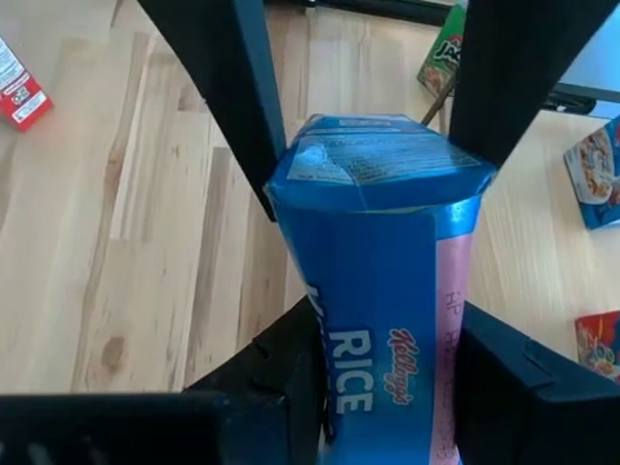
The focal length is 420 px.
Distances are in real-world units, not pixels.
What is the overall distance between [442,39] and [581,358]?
0.36 metres

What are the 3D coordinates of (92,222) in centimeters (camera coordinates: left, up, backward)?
(21.4, 1.0, -43.0)

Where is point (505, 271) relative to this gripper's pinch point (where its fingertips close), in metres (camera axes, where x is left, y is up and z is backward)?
(-0.130, -0.011, -0.199)

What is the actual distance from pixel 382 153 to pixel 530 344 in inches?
1.92

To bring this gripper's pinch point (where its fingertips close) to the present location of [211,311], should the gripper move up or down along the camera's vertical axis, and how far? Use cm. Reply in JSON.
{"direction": "down", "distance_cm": 5.9}

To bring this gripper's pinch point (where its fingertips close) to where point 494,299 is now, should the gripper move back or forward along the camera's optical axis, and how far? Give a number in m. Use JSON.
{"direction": "forward", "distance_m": 0.192}

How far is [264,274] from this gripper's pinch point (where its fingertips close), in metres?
0.33

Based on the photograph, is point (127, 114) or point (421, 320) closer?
point (421, 320)

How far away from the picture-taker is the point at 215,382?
0.204 feet

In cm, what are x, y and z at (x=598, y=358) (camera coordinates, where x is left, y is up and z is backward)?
(-20.0, -8.8, -27.3)

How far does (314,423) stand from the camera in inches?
3.19

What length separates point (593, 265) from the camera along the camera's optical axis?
1.038 ft

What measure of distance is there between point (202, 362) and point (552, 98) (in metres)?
0.39

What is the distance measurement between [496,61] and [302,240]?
0.05 metres

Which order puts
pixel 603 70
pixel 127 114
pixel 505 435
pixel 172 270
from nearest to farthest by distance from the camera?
pixel 505 435
pixel 603 70
pixel 172 270
pixel 127 114

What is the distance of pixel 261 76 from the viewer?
0.274 ft

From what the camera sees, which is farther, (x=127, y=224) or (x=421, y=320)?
(x=127, y=224)

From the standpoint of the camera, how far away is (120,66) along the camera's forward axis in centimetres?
48.6

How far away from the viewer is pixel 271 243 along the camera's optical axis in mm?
445

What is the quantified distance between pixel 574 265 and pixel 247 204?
1.030 ft

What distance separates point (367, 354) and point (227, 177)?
0.41m

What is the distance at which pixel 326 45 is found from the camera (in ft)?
1.74

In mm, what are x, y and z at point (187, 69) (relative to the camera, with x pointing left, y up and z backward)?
(22, 30, -78)

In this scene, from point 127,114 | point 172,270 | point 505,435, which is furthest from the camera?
point 127,114

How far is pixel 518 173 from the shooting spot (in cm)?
33.4

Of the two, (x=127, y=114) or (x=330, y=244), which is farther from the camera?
(x=127, y=114)

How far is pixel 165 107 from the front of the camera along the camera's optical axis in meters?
0.48
